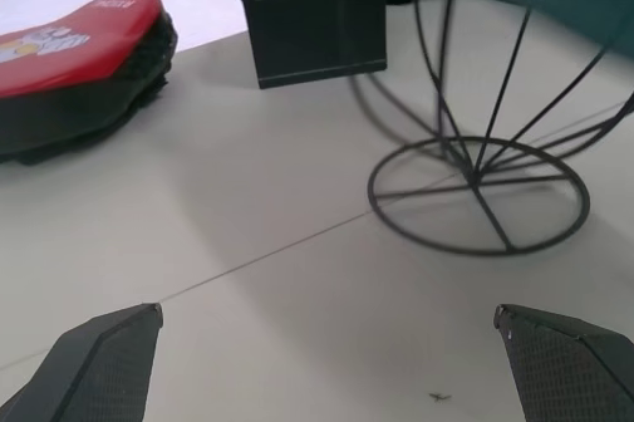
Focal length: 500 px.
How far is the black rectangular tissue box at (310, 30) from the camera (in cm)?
43.7
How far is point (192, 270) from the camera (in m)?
0.287
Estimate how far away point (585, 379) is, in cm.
7.3
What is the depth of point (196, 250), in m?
0.300
